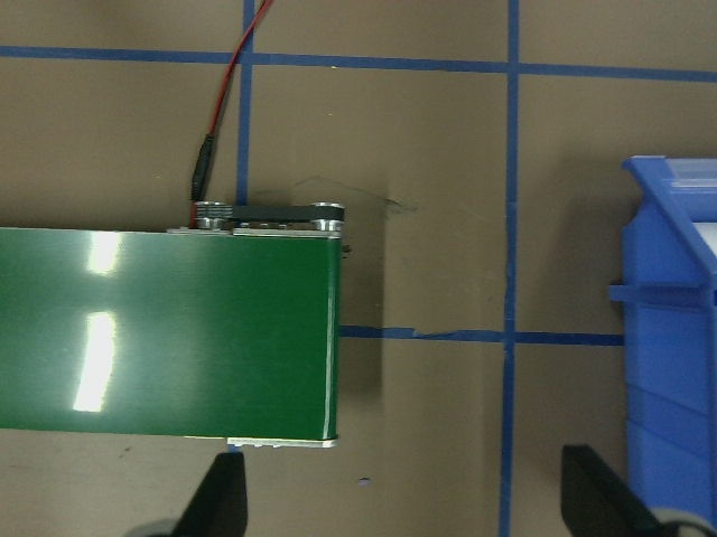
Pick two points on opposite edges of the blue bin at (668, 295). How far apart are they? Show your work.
Actual span ≈ 27.0 cm
Opposite edges: (663, 158), (663, 506)
Apparent span = 506 - 158 = 348 px
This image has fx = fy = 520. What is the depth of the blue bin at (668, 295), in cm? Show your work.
Depth = focal length * actual span / apparent span = 520 * 27.0 / 348 = 40.3 cm
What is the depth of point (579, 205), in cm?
45.6
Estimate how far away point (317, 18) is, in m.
0.456
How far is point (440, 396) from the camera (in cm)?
45.0
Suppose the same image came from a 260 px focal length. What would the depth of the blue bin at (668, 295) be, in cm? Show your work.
Depth = focal length * actual span / apparent span = 260 * 27.0 / 348 = 20.2 cm
